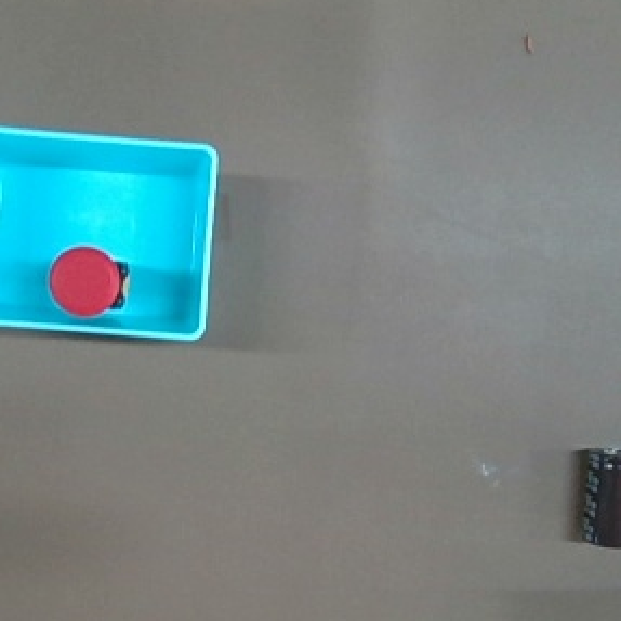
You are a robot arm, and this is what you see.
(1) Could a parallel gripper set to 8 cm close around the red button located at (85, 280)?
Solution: Yes
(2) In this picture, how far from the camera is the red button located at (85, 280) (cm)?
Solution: Around 45.7 cm
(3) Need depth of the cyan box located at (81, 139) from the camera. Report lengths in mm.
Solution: Around 463 mm
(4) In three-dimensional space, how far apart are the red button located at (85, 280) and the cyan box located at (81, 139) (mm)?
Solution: Around 79 mm
